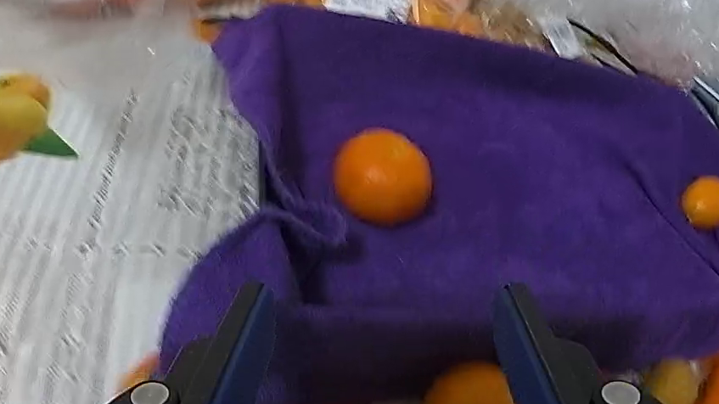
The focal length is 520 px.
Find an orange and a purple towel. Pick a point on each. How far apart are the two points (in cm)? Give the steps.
Orange: at (381, 171), depth ≈ 20.4 cm
Purple towel: at (560, 167), depth ≈ 29.1 cm
Gap across the image ≈ 10.3 cm
Depth gap = 29.1 − 20.4 = 8.7 cm
Distance = √(gap across the image² + depth gap²) = √(10.3² + 8.7²) = 13.5 cm
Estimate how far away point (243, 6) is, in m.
0.35
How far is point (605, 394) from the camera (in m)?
0.07
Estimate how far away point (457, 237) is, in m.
0.22
